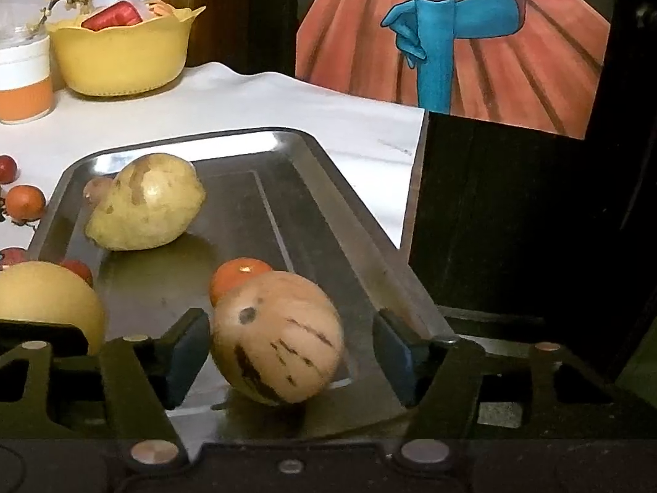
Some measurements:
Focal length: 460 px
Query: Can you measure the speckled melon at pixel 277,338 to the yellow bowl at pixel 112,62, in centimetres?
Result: Just about 46.5 cm.
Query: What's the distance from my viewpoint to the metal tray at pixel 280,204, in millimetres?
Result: That's 316 mm.
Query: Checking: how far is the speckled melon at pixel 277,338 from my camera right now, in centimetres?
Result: Depth: 12.6 cm.
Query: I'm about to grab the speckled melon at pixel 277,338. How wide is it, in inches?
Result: 1.6 in, roughly.
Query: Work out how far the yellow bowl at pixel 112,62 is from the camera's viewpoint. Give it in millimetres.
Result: The yellow bowl at pixel 112,62 sits about 490 mm away.
